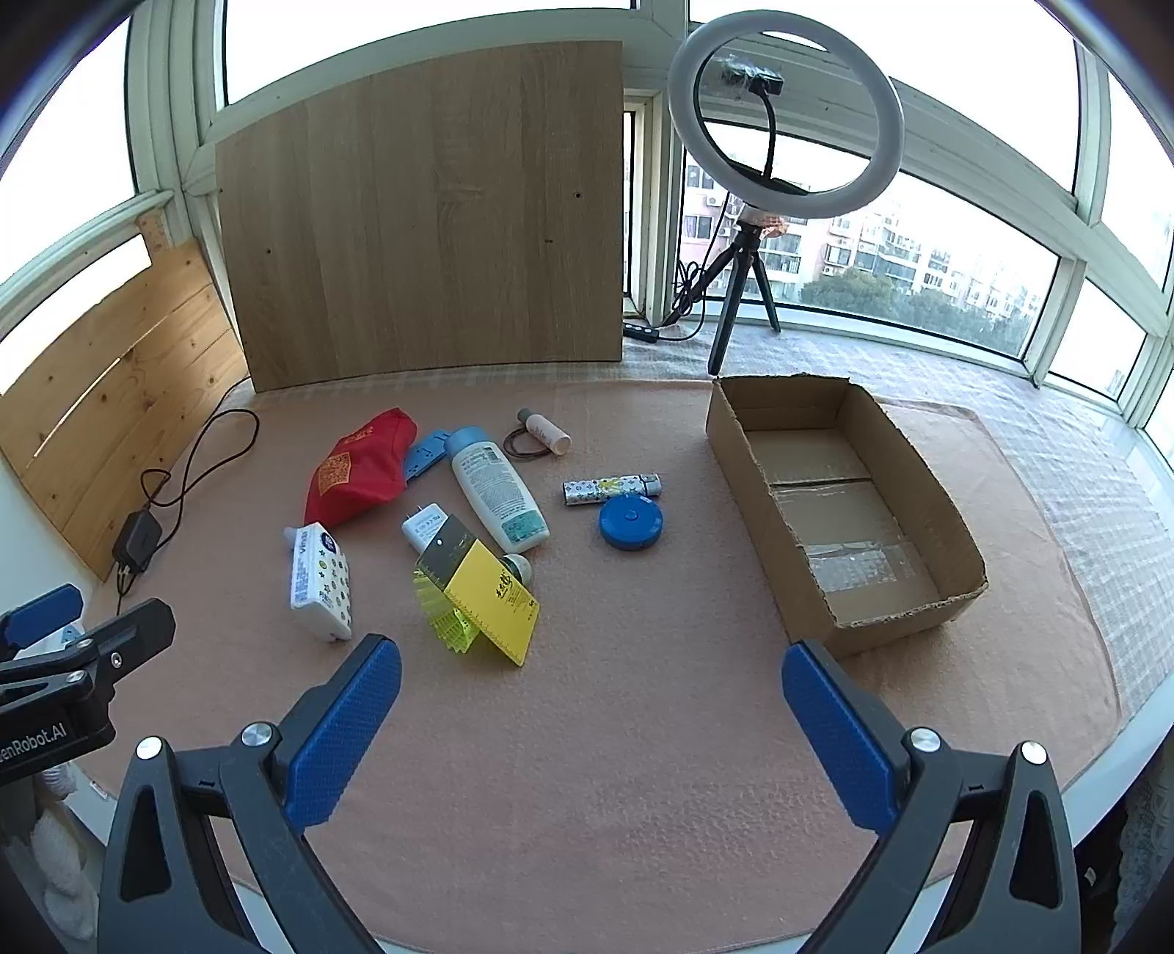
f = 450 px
**Question:** What are the coordinates, in millimeters, of the bottle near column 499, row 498 in a camera-centered frame with axes x right, y down, z forward?
**Answer:** [-70, -8, 347]

**Question:** What is the 3D position of the blue round lid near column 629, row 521 relative to the camera, given as x, y, z in millimeters with axes x right, y down, z forward?
**Answer:** [31, 10, 345]

